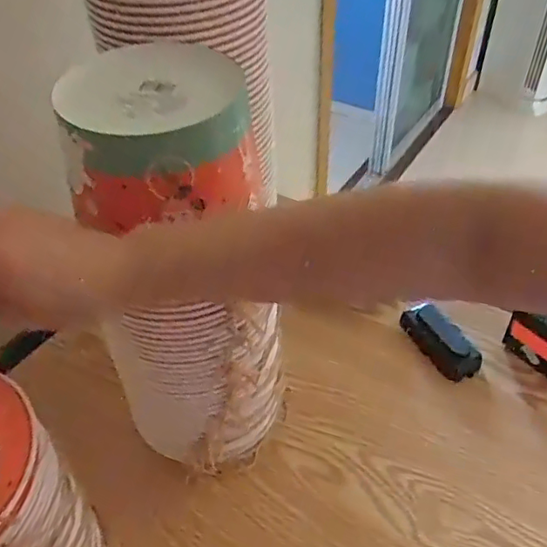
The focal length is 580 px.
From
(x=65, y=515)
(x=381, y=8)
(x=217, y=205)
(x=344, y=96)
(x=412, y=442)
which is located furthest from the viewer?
(x=344, y=96)

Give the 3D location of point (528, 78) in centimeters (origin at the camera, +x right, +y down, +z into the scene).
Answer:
(108.4, -82.8, 248.3)

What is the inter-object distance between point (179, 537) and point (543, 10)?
246.5 cm

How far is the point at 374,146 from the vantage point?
2.825m

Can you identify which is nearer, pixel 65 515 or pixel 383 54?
pixel 65 515

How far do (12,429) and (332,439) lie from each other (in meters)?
0.349

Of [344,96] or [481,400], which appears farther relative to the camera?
[344,96]

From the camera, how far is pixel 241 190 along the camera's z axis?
16.46 inches

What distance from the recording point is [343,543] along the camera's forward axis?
0.554 meters

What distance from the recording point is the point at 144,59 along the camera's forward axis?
419 mm

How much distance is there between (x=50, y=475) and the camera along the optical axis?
435 millimetres

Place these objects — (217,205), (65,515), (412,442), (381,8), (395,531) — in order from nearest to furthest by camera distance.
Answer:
(217,205), (65,515), (395,531), (412,442), (381,8)

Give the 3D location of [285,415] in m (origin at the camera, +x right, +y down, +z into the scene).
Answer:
(0.013, 0.156, 0.641)

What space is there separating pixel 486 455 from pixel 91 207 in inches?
18.61

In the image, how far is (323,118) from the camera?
2648mm

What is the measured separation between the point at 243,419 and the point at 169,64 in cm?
33.9

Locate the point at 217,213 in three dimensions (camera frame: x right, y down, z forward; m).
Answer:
(-0.039, -0.042, 0.406)

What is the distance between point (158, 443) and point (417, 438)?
0.276 meters

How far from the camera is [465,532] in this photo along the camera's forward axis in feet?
1.826

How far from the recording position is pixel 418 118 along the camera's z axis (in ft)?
8.880

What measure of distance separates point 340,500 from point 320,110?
2.256m

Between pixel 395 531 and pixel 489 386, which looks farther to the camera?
pixel 489 386

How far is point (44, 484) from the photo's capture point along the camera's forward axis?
0.427 metres
